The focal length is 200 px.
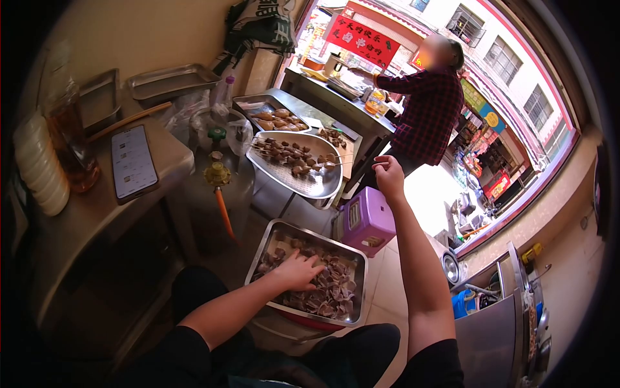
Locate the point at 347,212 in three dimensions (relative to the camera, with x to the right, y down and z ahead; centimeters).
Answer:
(24.6, 13.1, 120.0)

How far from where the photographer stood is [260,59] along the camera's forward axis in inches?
42.95

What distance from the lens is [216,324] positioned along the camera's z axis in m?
0.277

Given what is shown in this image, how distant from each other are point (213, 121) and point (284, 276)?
507 millimetres

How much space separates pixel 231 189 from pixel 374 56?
6.496ft

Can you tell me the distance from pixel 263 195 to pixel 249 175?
0.713m

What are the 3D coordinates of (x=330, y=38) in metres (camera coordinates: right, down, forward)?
(0.273, -1.760, 1.793)

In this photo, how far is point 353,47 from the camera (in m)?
1.655

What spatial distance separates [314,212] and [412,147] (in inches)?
29.73

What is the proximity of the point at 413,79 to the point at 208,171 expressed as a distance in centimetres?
102.1

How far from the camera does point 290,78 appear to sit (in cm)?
129.1

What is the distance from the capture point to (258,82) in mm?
1286

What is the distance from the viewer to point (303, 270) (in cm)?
47.1

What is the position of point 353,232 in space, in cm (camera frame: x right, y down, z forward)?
(26.5, 24.2, 110.6)

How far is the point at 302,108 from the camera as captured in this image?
1.151 metres

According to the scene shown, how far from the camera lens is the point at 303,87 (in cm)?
132.5

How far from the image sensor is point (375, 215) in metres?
1.076

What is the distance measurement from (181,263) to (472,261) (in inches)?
96.73
